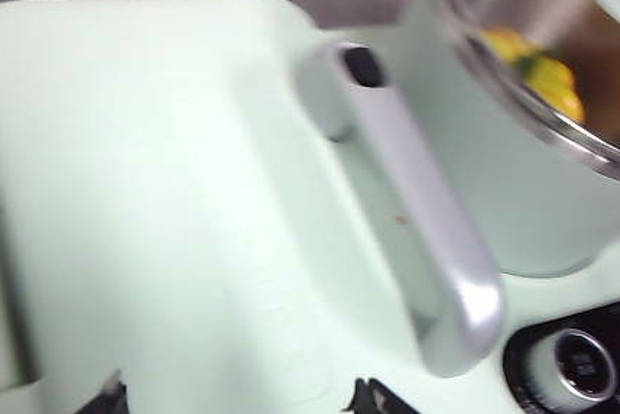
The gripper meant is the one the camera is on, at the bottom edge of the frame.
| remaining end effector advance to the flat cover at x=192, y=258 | 4.8 inches |
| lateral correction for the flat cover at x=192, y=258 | left |
